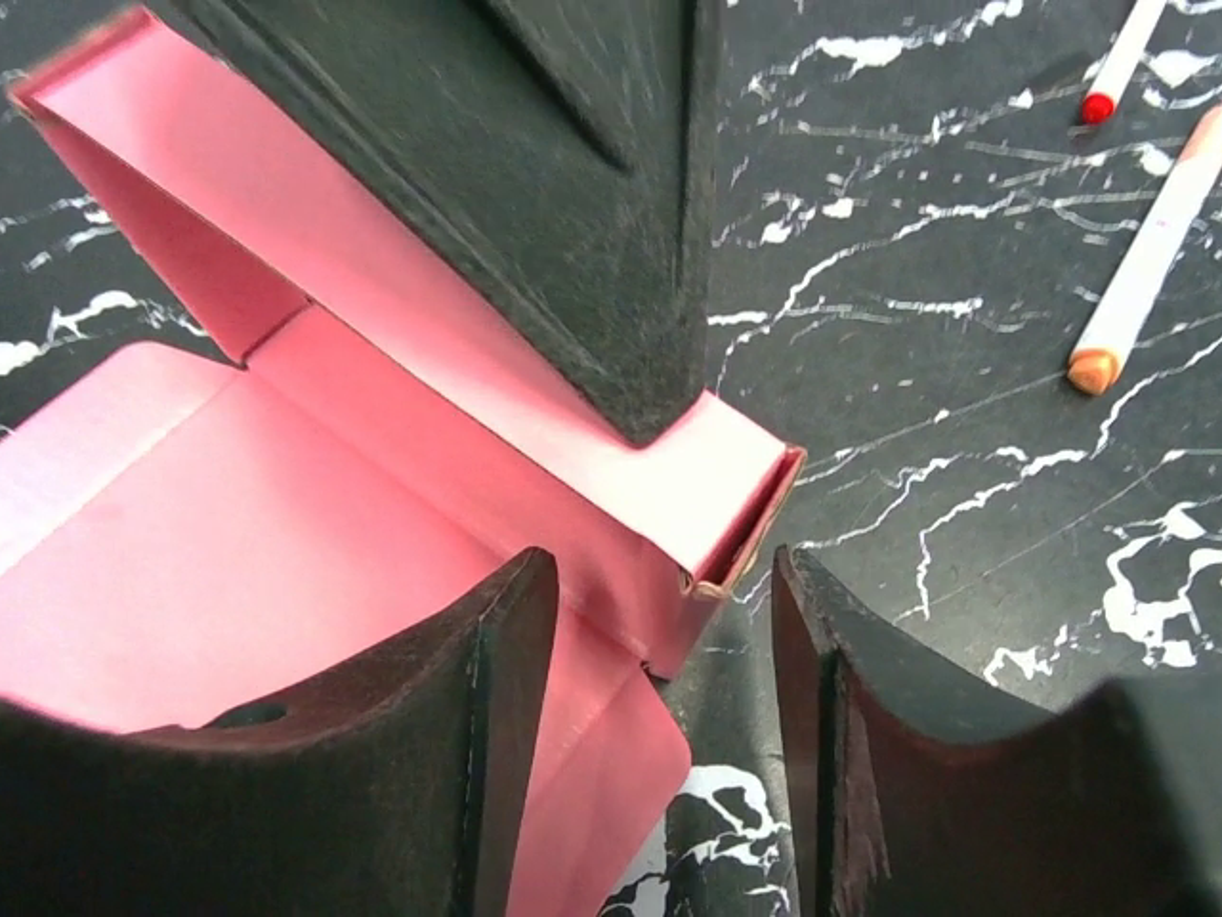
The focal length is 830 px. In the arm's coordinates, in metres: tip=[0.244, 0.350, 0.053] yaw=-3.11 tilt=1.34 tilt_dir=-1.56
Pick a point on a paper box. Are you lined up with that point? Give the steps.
Paper box: at (226, 516)
Spot straight below the gripper: (653, 596)
Gap right in the image: about -0.092 m
Gap up in the image: about 0.020 m
Image right, in the arm's axes = (cos(yaw), sin(yaw)) = (cos(-3.11), sin(-3.11)) = (-1.000, -0.032)
Image up, in the arm's axes = (-sin(yaw), cos(yaw)) = (0.032, -1.000)
Move = gap right * image right + gap up * image up = -0.092 * (-1.000, -0.032) + 0.020 * (0.032, -1.000) = (0.093, -0.017) m
Target = tip + move = (0.244, 0.350) + (0.093, -0.017) = (0.337, 0.333) m
Distance to move = sqrt(0.093^2 + (-0.017)^2) = 0.095 m
Lined up (within 0.02 m)? 0.095 >= 0.02, so no
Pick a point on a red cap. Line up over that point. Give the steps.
Red cap: at (1096, 104)
Spot straight below the gripper: (653, 596)
Gap right in the image: about 0.137 m
Gap up in the image: about 0.165 m
Image right, in the arm's axes = (cos(yaw), sin(yaw)) = (cos(-3.11), sin(-3.11)) = (-1.000, -0.032)
Image up, in the arm's axes = (-sin(yaw), cos(yaw)) = (0.032, -1.000)
Move = gap right * image right + gap up * image up = 0.137 * (-1.000, -0.032) + 0.165 * (0.032, -1.000) = (-0.132, -0.169) m
Target = tip + move = (0.244, 0.350) + (-0.132, -0.169) = (0.112, 0.181) m
Distance to move = sqrt((-0.132)^2 + (-0.169)^2) = 0.214 m
Lined up already (within 0.02 m)? 0.214 >= 0.02, so no
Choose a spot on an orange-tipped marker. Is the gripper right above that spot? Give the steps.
Orange-tipped marker: at (1119, 316)
Spot straight below the gripper: (653, 596)
Gap right in the image: about 0.125 m
Gap up in the image: about 0.083 m
Image right, in the arm's axes = (cos(yaw), sin(yaw)) = (cos(-3.11), sin(-3.11)) = (-1.000, -0.032)
Image up, in the arm's axes = (-sin(yaw), cos(yaw)) = (0.032, -1.000)
Move = gap right * image right + gap up * image up = 0.125 * (-1.000, -0.032) + 0.083 * (0.032, -1.000) = (-0.122, -0.087) m
Target = tip + move = (0.244, 0.350) + (-0.122, -0.087) = (0.122, 0.263) m
Distance to move = sqrt((-0.122)^2 + (-0.087)^2) = 0.150 m
Lined up (within 0.02 m)? 0.150 >= 0.02, so no
